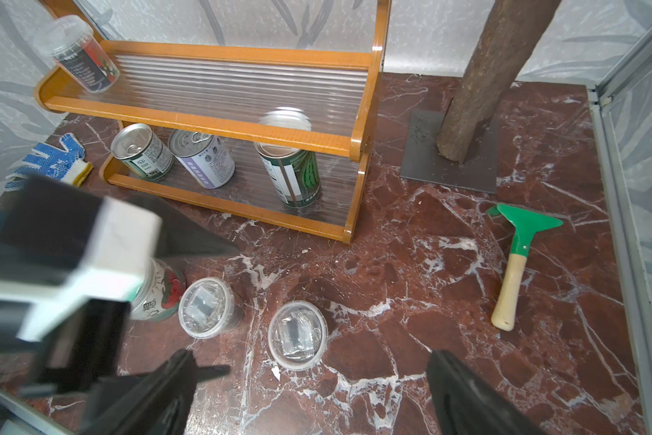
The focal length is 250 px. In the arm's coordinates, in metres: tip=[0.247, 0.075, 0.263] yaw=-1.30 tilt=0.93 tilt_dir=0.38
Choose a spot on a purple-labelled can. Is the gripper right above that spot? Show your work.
Purple-labelled can: at (198, 150)
Going straight down, the gripper lands at: (342, 353)
Offset right in the picture ≈ -0.198 m
Offset up in the picture ≈ 0.255 m
Picture right, in the arm's axes = (cos(yaw), sin(yaw)) = (cos(-1.30), sin(-1.30)) = (0.267, -0.964)
Picture up, in the arm's axes = (-sin(yaw), cos(yaw)) = (0.964, 0.267)
Move = offset right × picture right + offset up × picture up = -0.198 × (0.267, -0.964) + 0.255 × (0.964, 0.267) = (0.193, 0.259) m
Target = tip + move = (0.247, 0.075) + (0.193, 0.259) = (0.440, 0.334) m
Length of the move = √(0.193² + 0.259²) = 0.323 m
Lined up (within 0.02 m)? 0.323 ≥ 0.02, so no
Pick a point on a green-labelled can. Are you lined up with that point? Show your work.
Green-labelled can: at (290, 164)
Going straight down, the gripper lands at: (342, 353)
Offset right in the picture ≈ -0.047 m
Offset up in the picture ≈ 0.196 m
Picture right, in the arm's axes = (cos(yaw), sin(yaw)) = (cos(-1.30), sin(-1.30)) = (0.267, -0.964)
Picture up, in the arm's axes = (-sin(yaw), cos(yaw)) = (0.964, 0.267)
Move = offset right × picture right + offset up × picture up = -0.047 × (0.267, -0.964) + 0.196 × (0.964, 0.267) = (0.176, 0.098) m
Target = tip + move = (0.247, 0.075) + (0.176, 0.098) = (0.423, 0.173) m
Length of the move = √(0.176² + 0.098²) = 0.201 m
Lined up (within 0.02 m)? 0.201 ≥ 0.02, so no
